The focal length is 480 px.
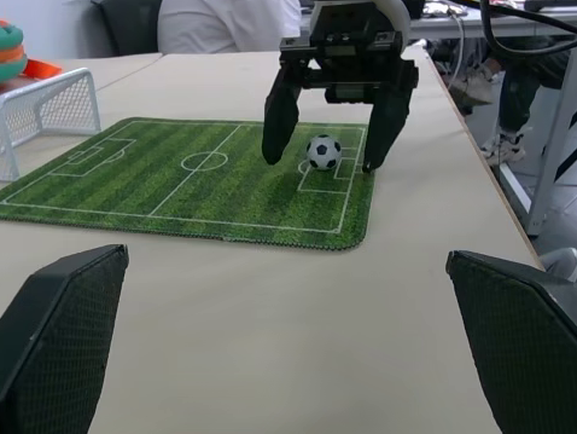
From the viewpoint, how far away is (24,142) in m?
0.40

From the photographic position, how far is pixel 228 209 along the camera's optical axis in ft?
0.89

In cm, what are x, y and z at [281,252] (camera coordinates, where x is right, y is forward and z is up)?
(-0.4, 23.3, -1.7)

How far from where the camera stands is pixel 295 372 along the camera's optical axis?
0.16 m

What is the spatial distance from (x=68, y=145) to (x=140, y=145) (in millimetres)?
66

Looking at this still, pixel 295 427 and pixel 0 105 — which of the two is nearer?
pixel 295 427

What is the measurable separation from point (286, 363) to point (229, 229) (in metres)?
0.10

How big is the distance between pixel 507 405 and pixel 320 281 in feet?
0.44

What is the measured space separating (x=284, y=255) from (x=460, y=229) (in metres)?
0.10

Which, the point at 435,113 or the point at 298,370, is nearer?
the point at 298,370

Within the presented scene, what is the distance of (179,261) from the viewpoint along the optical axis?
22.7 cm

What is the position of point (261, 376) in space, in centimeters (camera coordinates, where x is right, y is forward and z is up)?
(-0.9, 16.0, -5.4)

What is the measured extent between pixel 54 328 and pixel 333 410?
10.6 cm

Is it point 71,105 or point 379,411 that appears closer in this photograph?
point 379,411

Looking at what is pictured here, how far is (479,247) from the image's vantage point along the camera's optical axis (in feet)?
0.78

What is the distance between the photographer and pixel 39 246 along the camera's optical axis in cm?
24.3

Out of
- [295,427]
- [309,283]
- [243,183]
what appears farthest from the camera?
[243,183]

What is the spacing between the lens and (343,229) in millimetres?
249

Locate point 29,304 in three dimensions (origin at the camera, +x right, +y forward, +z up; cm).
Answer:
(-3.8, 6.6, -1.3)

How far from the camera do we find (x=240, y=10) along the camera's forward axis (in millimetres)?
1105

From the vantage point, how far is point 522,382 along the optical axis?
3.02 inches

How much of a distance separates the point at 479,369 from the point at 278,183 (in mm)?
220

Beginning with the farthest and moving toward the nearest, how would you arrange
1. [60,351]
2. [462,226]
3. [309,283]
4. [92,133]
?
1. [92,133]
2. [462,226]
3. [309,283]
4. [60,351]
